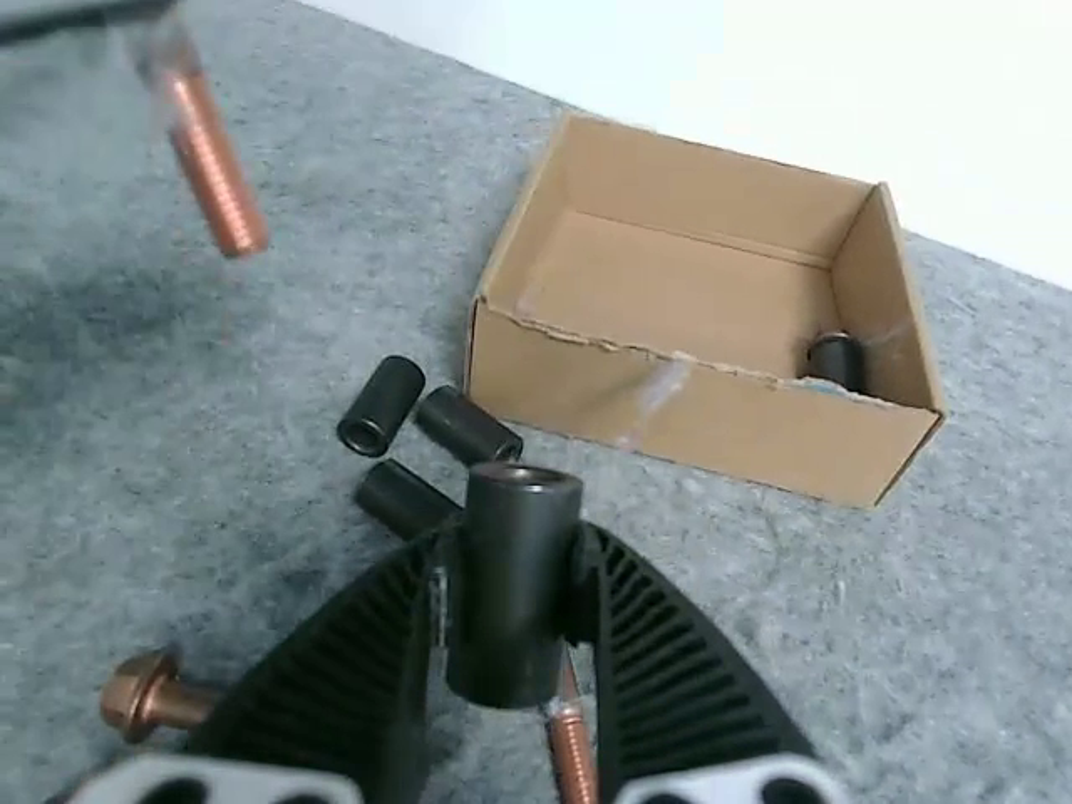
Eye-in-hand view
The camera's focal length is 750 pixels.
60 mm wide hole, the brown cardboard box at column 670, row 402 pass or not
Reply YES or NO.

NO

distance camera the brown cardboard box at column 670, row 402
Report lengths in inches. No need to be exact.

10 in

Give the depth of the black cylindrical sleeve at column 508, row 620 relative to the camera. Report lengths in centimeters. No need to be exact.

12 cm

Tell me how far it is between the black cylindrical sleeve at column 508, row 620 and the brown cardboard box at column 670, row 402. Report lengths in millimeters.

143 mm

